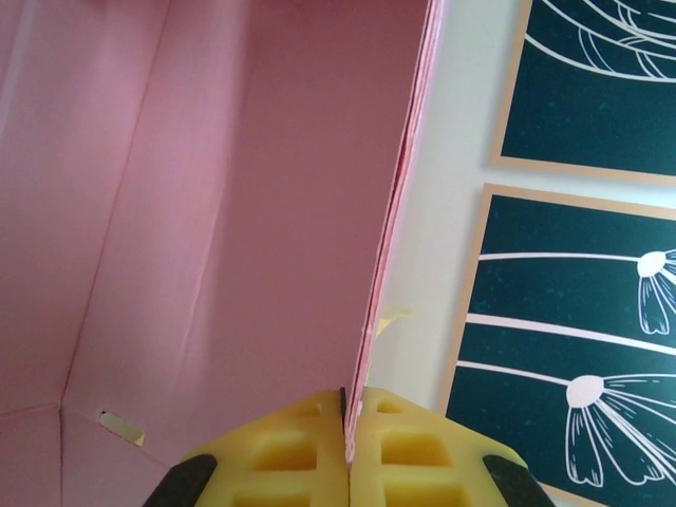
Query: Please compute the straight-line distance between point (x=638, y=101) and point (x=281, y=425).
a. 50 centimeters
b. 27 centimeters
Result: a.
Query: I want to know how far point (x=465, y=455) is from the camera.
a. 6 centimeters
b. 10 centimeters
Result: a.
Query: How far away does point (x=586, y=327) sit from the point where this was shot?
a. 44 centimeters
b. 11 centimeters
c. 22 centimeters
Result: a.
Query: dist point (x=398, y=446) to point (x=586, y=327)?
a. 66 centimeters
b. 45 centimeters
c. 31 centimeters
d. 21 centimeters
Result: b.
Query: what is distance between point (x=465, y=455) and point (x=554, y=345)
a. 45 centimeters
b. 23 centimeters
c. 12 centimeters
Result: a.
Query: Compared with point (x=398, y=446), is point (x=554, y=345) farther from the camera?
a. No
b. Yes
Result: b.
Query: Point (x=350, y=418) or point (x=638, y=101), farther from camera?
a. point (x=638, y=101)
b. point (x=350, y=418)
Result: a.
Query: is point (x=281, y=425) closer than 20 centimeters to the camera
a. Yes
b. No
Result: a.
